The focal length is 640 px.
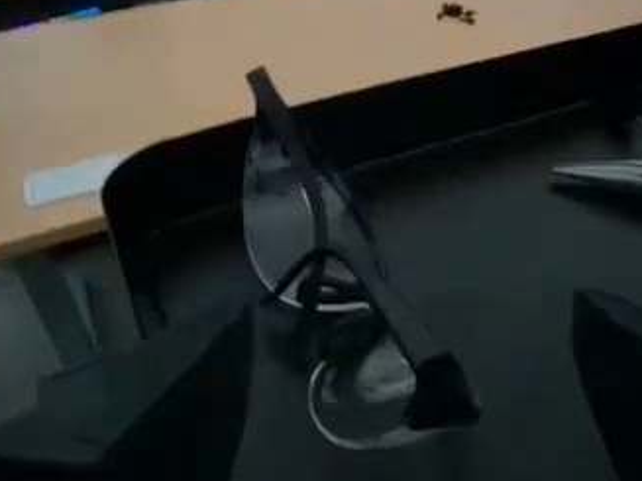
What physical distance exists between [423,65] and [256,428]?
3.676ft

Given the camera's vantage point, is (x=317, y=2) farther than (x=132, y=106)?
Yes

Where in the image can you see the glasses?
(411,342)

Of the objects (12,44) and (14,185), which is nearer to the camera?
(14,185)

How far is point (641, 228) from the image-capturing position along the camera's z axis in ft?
0.835

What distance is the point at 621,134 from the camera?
1.012 ft

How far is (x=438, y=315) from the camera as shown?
225 mm

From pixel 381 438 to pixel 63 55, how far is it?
130.8cm

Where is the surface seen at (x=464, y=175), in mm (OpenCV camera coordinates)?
(67, -30, 290)

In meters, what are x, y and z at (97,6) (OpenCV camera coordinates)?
(-0.677, -0.711, 1.933)

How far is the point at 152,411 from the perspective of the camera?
0.067 m

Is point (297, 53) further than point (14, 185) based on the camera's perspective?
Yes

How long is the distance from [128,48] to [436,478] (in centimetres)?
130.0

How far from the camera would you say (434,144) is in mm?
306

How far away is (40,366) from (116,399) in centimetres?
168.0

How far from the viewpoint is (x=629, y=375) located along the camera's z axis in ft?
0.283

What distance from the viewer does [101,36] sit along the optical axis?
1.363 m

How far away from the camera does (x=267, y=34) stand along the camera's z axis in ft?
4.427
